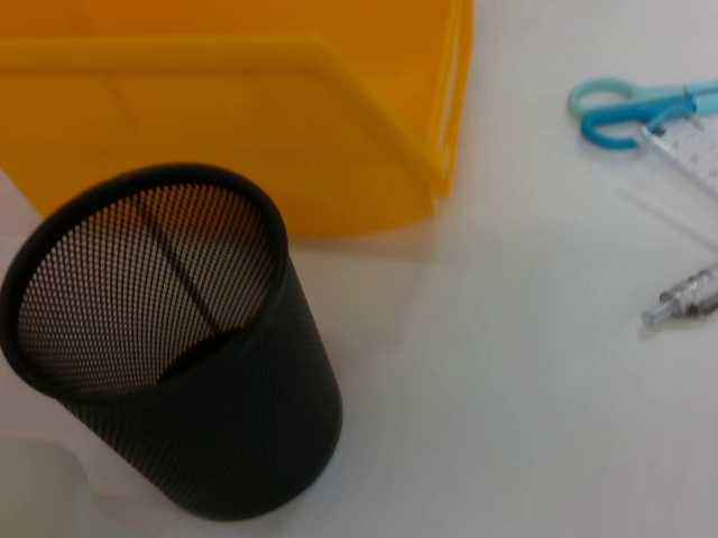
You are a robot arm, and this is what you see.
[request] What distance is the pen holder at (169, 358) from the camera at (centimetres)?
[reply] 26.5 centimeters
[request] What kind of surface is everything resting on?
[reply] Everything rests on a smooth, whitish tabletop.
[request] How far apart are the pen holder at (169, 358) and the trash can at (226, 111) in real space, point to point (centimetres)?
[reply] 9.6 centimeters
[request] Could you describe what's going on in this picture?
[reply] An empty-looking black mesh cup stands in front of a yellow-orange plastic container on a pale surface. Off to the right are blue scissors, part of a clear ruler-like strip and a silvery item with a narrow tip, all partly cut off by the edge of the photo.
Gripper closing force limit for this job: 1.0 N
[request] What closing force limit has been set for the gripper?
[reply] The gripper's closing force limit is 1.0 N.
[request] Find the depth of point (476, 447). Report lengths in centimetres.
[reply] 24.9 centimeters
[request] Does the gap between the lens and point (327, 391) exceed 14 centimeters? (Y/N)
[reply] Y
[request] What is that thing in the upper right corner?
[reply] It is a pair of scissors with blue and light teal handles.
